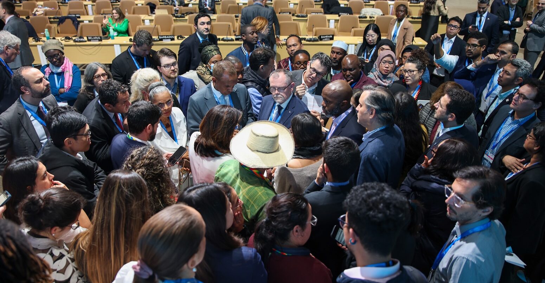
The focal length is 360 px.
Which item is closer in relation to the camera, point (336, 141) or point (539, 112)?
point (336, 141)

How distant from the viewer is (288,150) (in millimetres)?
2441

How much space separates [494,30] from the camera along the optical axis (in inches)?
275

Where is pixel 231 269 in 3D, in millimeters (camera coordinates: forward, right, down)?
(1621, -187, 580)

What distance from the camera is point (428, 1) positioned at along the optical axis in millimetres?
7363

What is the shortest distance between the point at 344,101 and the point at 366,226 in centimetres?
210

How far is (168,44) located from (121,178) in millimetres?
6107

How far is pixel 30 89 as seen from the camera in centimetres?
321

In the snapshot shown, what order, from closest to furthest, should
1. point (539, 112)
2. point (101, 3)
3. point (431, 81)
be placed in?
1. point (539, 112)
2. point (431, 81)
3. point (101, 3)

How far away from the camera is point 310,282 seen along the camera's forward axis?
173 cm

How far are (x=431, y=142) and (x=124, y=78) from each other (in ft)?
12.6

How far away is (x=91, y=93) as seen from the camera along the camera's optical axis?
3.85m

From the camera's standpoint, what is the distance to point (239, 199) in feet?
6.95

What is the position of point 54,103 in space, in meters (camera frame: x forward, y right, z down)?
(3.63, -2.21, -0.38)

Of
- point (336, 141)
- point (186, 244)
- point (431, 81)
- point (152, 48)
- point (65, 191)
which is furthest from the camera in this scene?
point (152, 48)

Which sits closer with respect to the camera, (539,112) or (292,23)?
(539,112)

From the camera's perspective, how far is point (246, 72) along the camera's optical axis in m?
4.42

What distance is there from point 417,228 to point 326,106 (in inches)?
69.9

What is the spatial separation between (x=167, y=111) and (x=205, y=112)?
1.43 feet

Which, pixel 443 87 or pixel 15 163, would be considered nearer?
pixel 15 163

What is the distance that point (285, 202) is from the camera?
5.84ft

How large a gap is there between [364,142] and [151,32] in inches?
269

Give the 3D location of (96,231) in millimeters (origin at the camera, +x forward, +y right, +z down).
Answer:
(1776, -874, 446)
